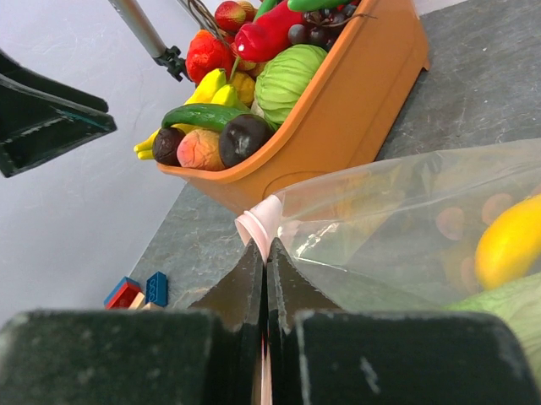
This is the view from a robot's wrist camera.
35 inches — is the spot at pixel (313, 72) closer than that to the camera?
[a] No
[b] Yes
b
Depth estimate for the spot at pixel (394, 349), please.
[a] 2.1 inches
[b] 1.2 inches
b
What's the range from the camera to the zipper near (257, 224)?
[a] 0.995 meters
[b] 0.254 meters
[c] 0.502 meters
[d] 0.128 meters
d
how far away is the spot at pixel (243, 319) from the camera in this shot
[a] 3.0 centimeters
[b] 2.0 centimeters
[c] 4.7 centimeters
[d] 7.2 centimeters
d
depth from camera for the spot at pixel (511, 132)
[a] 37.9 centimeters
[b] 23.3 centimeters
a
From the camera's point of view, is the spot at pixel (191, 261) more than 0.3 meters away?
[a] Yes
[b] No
a
